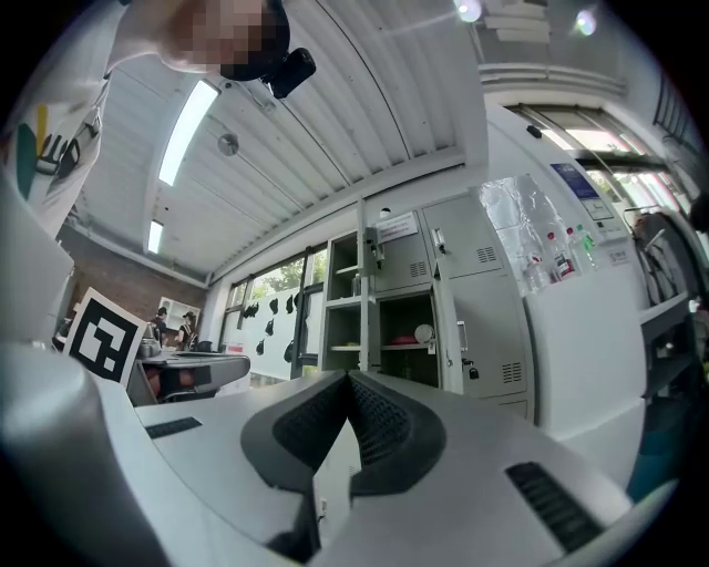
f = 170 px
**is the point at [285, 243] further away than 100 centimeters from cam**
yep

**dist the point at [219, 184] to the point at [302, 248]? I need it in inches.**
55.9

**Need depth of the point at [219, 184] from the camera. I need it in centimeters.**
154.3

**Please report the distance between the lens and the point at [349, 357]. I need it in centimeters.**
99.2

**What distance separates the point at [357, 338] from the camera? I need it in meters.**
1.089

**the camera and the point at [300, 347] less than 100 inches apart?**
yep

